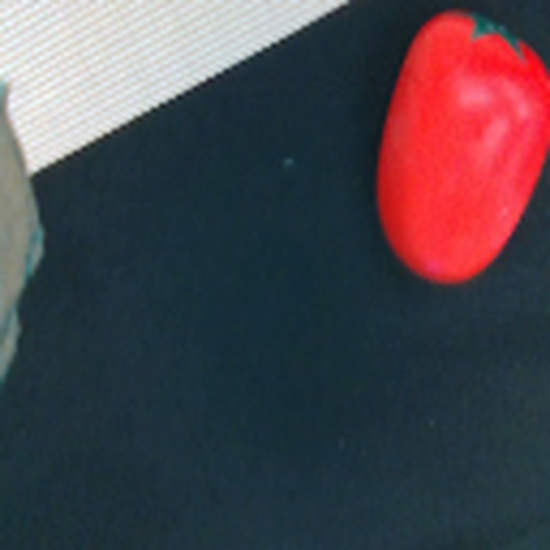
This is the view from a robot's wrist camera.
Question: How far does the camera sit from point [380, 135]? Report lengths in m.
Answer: 0.192 m.

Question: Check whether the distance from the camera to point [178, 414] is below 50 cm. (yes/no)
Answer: yes

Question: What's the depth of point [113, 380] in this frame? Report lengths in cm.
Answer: 22.9 cm, roughly.

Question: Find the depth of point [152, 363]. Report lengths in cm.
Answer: Estimated at 22.7 cm.

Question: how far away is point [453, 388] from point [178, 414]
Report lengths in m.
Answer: roughly 0.120 m

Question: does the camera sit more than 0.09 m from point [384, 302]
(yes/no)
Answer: yes

